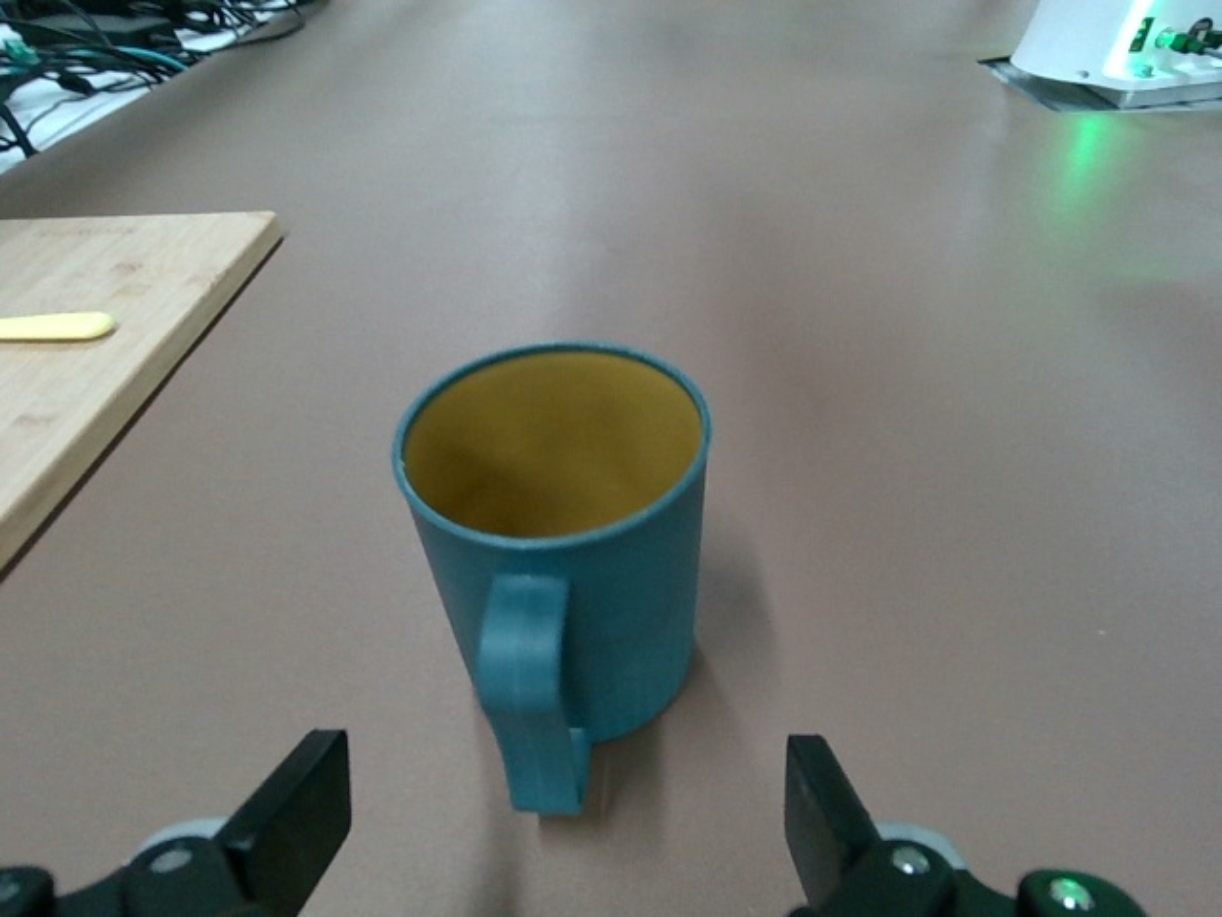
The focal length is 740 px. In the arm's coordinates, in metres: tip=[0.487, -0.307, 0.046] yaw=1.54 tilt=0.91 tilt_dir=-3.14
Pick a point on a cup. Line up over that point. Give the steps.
Cup: pixel (564, 554)
Where the gripper would land: (570, 746)
Gap right in the picture ≈ 0.001 m
Gap up in the picture ≈ 0.029 m
Picture right, in the arm's axes = (cos(yaw), sin(yaw)) = (cos(1.54), sin(1.54)) = (0.031, 1.000)
Picture up, in the arm's axes = (-sin(yaw), cos(yaw)) = (-1.000, 0.031)
Move = gap right × picture right + gap up × picture up = 0.001 × (0.031, 1.000) + 0.029 × (-1.000, 0.031) = (-0.029, 0.002) m
Target = tip + move = (0.487, -0.307) + (-0.029, 0.002) = (0.458, -0.305) m
Distance to move = √((-0.029)² + 0.002²) = 0.029 m
Lined up before the move (within 0.02 m)? 0.029 ≥ 0.02, so no
